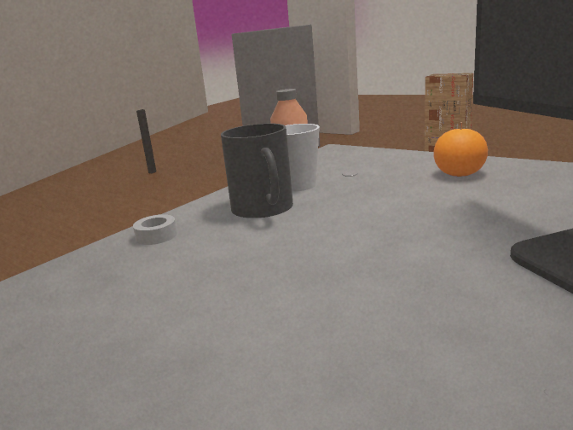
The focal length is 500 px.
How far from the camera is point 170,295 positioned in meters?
0.48

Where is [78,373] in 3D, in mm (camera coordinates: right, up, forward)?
(-160, -121, 374)

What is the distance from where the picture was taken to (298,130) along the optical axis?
762 mm

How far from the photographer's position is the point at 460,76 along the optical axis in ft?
8.13

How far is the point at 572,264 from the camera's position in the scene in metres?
0.45

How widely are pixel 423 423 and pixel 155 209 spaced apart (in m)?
2.47

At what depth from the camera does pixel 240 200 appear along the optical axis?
648mm

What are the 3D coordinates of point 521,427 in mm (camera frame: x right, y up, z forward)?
(135, -122, 298)

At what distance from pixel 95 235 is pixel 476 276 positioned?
2184 millimetres

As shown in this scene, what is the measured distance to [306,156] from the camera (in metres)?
0.71

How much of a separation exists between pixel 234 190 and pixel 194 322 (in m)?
0.26

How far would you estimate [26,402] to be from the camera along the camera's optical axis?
1.139ft

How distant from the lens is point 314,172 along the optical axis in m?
0.74

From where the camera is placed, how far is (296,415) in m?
0.32

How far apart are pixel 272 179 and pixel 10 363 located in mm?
333

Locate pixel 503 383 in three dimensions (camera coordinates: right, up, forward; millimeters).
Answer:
(139, -108, 332)

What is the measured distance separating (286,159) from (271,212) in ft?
0.23

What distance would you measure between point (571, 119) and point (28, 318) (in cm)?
54.3
